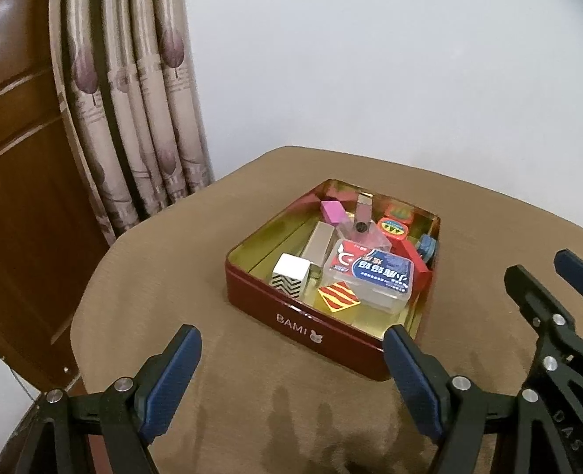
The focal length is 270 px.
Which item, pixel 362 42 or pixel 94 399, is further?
pixel 362 42

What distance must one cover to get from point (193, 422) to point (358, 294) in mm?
188

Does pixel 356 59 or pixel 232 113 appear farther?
pixel 232 113

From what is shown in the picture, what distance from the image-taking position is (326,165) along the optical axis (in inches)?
23.68

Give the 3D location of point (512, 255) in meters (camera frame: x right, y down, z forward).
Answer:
(0.356, 0.023, 0.329)

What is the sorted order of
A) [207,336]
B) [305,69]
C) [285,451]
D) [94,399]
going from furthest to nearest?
1. [305,69]
2. [207,336]
3. [285,451]
4. [94,399]

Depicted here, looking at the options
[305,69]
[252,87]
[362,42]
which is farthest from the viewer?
[252,87]

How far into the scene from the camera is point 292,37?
542mm

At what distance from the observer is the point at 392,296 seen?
0.23m

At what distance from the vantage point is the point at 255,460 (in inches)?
5.81

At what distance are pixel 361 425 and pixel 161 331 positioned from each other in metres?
0.21

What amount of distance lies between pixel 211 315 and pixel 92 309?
0.19 metres

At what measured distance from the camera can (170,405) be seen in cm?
7.2

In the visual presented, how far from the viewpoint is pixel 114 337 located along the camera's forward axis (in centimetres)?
24.3

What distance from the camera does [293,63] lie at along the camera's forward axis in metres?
0.58

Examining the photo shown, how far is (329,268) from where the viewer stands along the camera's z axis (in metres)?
0.26

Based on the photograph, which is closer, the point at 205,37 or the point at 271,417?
the point at 271,417

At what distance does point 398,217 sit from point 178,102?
2.435 ft

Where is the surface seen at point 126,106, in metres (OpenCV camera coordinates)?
(-0.458, -0.373, 0.587)

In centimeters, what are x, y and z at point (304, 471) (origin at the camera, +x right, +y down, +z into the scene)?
(0.9, 16.9, 14.1)

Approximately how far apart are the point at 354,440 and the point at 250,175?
20.20 inches

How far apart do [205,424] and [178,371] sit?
0.445ft

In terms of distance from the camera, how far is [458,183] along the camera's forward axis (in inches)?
21.32
